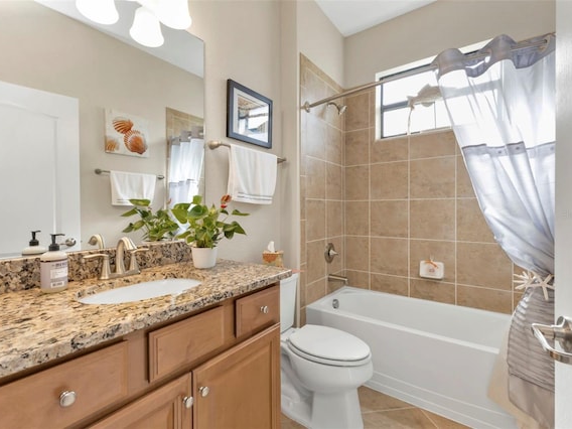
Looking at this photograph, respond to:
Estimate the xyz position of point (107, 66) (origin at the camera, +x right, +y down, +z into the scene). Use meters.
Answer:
(-0.72, -0.59, 1.08)

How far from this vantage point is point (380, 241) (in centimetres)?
253

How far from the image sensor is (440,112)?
2288mm

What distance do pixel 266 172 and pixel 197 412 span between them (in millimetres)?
1323

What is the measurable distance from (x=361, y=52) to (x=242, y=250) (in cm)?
219

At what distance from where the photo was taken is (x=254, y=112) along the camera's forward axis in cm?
178

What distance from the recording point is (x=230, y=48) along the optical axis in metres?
1.64

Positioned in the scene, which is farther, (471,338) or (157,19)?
(471,338)

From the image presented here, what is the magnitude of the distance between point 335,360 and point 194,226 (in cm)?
95

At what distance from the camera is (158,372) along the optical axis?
0.68 m

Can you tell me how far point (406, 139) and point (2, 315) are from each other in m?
2.61

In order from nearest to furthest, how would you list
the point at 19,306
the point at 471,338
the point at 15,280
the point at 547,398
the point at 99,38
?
1. the point at 19,306
2. the point at 15,280
3. the point at 99,38
4. the point at 547,398
5. the point at 471,338

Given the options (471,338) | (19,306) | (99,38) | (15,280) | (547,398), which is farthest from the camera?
(471,338)

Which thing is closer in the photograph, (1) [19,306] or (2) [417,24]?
(1) [19,306]

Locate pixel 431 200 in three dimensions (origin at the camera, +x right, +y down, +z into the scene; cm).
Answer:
(120, -11, 230)

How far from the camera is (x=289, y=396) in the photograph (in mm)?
1671

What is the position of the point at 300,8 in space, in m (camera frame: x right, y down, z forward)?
(0.11, -1.52, 2.03)

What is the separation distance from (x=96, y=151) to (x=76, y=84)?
0.80ft

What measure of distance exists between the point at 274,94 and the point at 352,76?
1.07 m

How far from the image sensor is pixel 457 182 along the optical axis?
2197 millimetres

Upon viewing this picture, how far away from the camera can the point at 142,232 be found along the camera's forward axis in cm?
121

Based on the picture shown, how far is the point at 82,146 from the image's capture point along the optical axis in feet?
3.27

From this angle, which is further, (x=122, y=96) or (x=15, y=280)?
(x=122, y=96)
